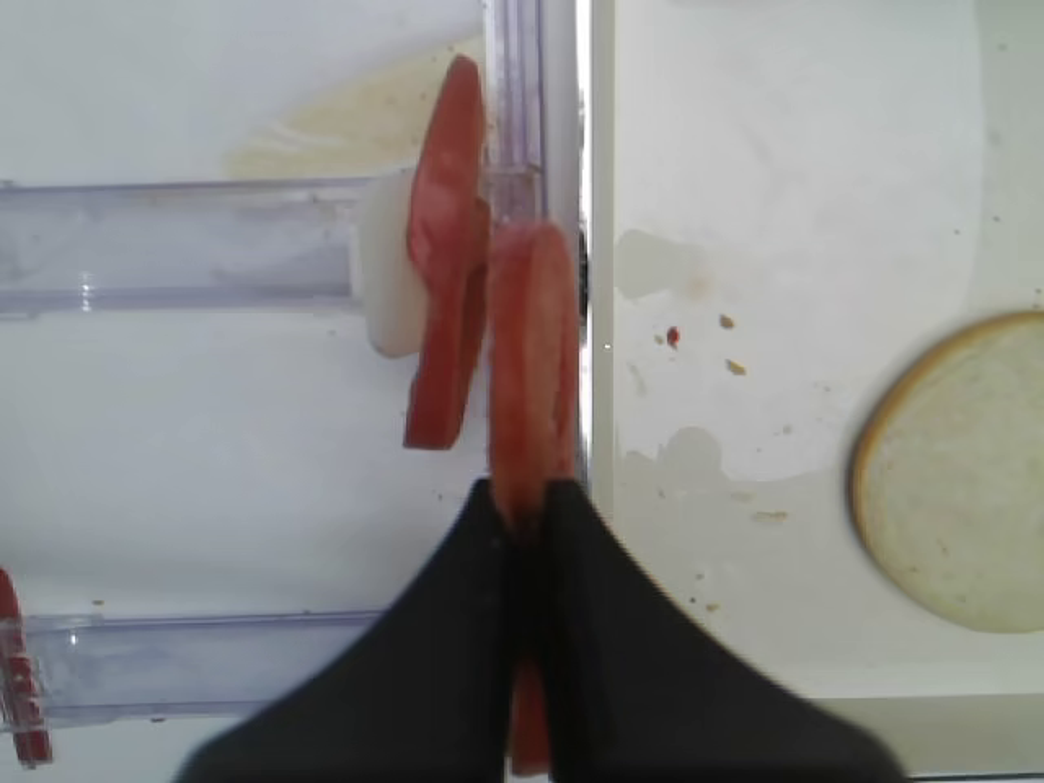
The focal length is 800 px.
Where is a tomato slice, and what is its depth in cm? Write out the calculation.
Position in the image: (447, 232)
Edges: (446, 448), (449, 67)
Size in pixels = sqrt((449 - 446)^2 + (448 - 67)^2) = 381 px
True size: about 8.5 cm
Distance = focal length * true size / size in pixels = 800 * 8.5 / 381 = 17.8 cm
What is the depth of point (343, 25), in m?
0.21
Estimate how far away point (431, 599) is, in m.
0.08
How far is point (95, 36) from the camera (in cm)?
20.8
